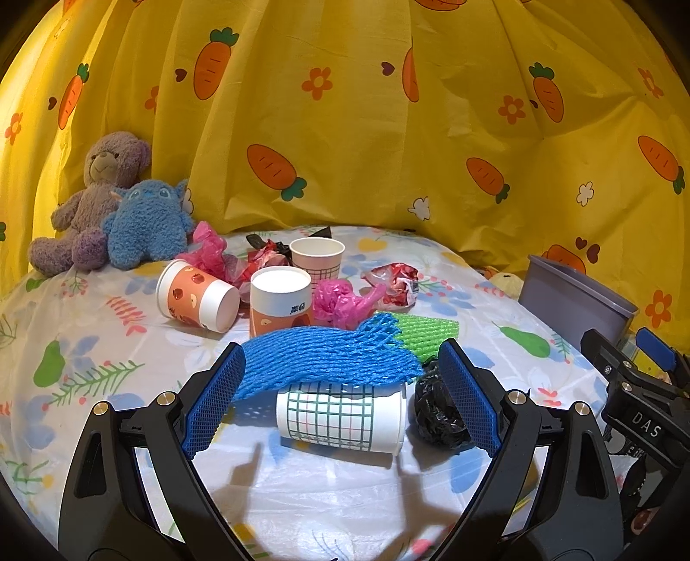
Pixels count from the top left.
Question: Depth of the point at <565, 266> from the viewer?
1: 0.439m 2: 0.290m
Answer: 1

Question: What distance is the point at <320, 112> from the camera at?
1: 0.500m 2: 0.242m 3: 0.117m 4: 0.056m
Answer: 1

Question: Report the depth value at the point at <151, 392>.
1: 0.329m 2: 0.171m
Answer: 2

